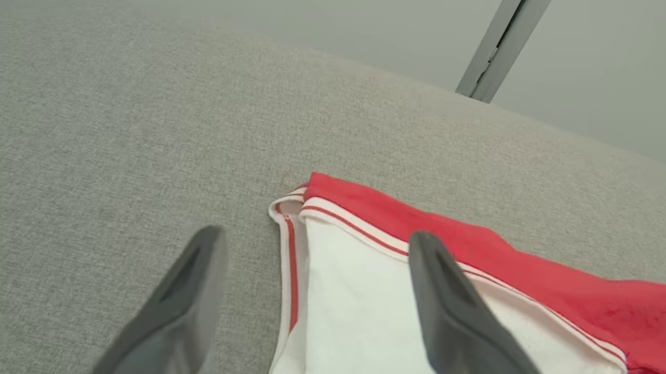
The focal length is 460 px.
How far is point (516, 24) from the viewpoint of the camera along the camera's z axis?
85.4 centimetres

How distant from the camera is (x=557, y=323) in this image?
0.21m

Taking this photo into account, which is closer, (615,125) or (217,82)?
(217,82)

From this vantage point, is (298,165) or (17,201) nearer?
(17,201)

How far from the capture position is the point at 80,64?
32.5cm

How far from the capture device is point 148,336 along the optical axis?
7.2 centimetres

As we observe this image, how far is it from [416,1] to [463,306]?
2.729ft

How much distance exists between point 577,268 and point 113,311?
281 millimetres

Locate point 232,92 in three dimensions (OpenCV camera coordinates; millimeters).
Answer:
(-76, -72, 349)

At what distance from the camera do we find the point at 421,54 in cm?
88.3

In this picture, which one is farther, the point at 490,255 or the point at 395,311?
the point at 490,255

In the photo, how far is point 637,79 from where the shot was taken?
895mm

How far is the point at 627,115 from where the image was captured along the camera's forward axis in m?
0.94

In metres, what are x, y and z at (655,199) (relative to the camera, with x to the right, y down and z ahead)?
(0.299, 0.012, 0.439)

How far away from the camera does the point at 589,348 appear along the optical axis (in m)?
0.20

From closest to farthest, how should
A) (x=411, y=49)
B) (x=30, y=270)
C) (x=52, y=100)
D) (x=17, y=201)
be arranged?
(x=30, y=270) → (x=17, y=201) → (x=52, y=100) → (x=411, y=49)

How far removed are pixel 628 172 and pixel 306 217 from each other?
0.40 m

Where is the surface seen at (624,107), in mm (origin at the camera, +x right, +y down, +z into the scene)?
(563, -154, 926)

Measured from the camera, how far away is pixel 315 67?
0.44m

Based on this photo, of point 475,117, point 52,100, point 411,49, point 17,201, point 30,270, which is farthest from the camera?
point 411,49

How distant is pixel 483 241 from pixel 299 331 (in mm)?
123

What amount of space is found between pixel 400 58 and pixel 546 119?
32.1 centimetres

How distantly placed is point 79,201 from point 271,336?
0.391 feet
